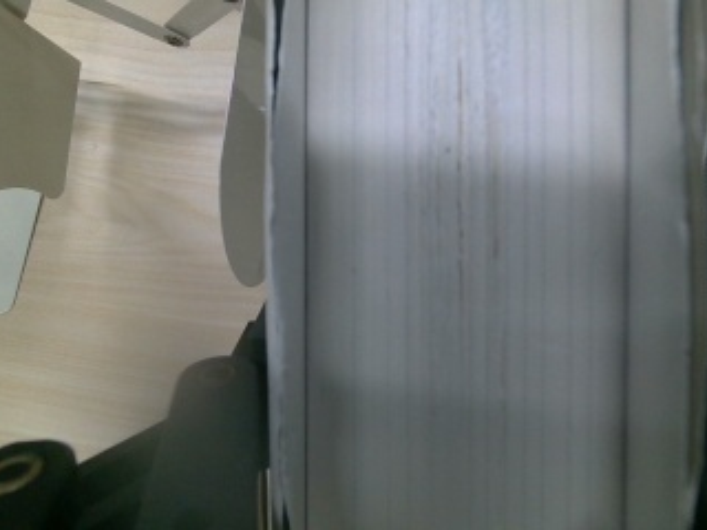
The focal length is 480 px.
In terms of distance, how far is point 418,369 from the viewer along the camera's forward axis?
0.065m

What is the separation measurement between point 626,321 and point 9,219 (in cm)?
32.6

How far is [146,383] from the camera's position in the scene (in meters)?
0.280

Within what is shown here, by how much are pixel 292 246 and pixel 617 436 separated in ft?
0.164

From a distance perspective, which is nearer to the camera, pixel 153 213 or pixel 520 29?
pixel 520 29

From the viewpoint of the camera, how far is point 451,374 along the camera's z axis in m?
0.064

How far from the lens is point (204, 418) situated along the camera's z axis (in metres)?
0.066

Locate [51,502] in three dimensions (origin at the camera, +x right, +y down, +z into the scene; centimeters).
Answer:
(-3.4, 2.7, 5.5)

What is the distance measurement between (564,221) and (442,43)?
0.029 m

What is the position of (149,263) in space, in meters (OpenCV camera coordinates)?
(-0.117, -0.001, 0.280)

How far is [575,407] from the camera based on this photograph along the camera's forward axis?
0.203 feet

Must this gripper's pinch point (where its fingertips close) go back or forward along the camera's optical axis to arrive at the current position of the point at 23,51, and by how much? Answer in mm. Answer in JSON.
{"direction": "forward", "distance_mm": 112}

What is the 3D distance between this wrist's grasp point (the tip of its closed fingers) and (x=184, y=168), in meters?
0.209

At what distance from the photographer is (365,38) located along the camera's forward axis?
0.065m

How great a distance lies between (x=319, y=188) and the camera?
0.066 metres

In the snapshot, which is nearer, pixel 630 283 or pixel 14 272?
pixel 630 283

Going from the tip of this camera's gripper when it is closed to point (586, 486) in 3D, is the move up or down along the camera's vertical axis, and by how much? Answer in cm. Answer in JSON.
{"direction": "down", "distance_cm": 2.3}

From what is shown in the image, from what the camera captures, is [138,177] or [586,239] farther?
[138,177]

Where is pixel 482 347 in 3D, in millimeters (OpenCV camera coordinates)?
(17, 11, 64)

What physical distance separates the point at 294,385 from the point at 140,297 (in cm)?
24.2

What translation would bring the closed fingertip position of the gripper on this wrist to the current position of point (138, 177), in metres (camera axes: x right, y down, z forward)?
(-0.137, -0.057, 0.169)

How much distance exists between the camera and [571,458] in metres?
0.062

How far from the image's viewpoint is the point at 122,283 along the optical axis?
281mm

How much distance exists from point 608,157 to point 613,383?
3.0 cm

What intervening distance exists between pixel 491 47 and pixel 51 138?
25.6 centimetres
